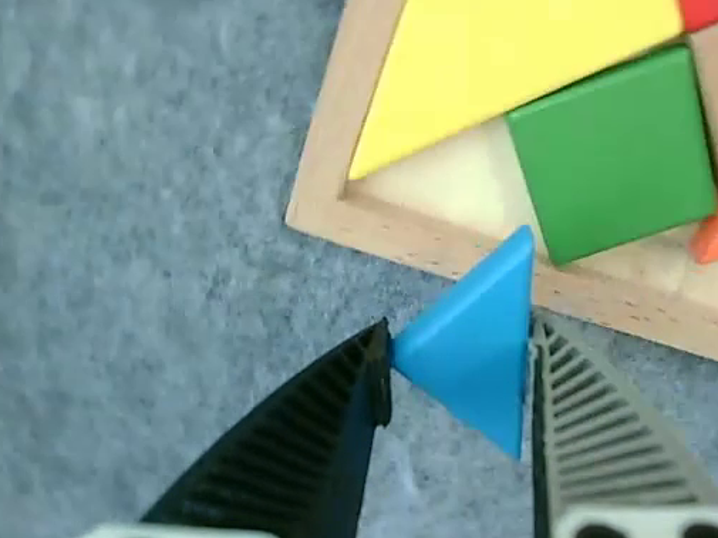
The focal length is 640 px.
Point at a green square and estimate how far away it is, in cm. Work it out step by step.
Location: (620, 148)
Edges: (526, 184), (706, 125)
Span in the image = √((706 − 526)² + (184 − 125)²) = 189 px
Real span ≈ 3.6 cm
Depth = focal length × real span ÷ span in the image = 640 × 3.6 ÷ 189 = 12.2 cm
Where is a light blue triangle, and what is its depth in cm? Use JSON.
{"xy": [477, 352], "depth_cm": 11.9}
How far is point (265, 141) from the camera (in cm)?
13.6
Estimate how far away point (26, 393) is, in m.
0.165
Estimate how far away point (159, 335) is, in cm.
15.7
